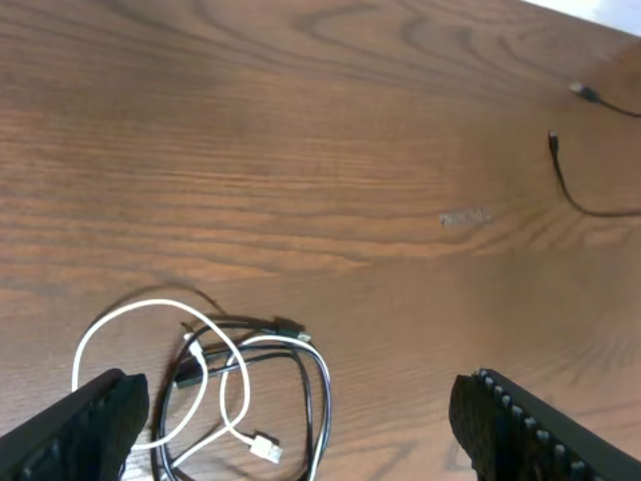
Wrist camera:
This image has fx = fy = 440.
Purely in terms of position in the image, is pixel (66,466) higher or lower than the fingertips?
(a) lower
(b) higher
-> a
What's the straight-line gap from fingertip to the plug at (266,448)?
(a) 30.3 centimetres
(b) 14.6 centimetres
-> a
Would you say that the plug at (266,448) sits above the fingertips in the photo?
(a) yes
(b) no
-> b
